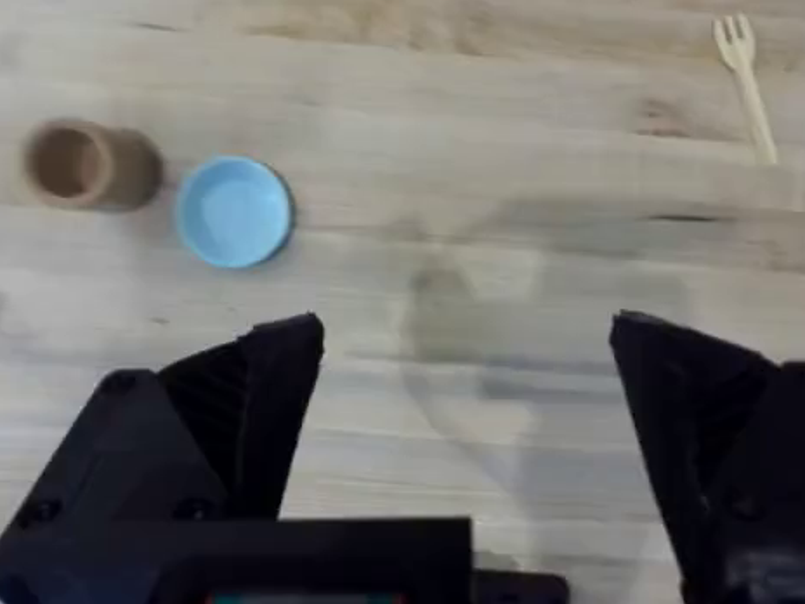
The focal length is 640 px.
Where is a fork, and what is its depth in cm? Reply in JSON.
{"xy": [745, 77], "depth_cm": 45.8}
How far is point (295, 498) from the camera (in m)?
0.474
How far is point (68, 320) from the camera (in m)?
0.460
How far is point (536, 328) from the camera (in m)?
0.469
